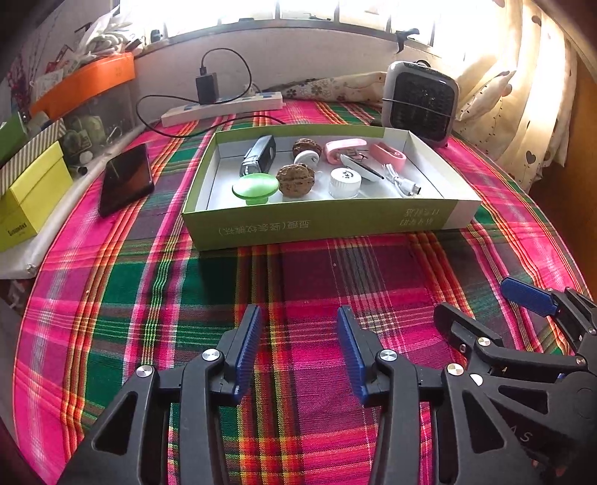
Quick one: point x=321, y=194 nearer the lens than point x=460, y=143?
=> Yes.
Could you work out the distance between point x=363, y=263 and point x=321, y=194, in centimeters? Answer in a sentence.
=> That's roughly 7.8 cm.
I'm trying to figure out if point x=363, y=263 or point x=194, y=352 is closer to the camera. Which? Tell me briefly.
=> Going with point x=194, y=352.
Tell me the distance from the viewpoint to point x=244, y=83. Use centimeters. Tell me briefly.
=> 43.2 cm from the camera.
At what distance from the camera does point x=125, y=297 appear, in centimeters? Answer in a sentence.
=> That's 12.9 cm.
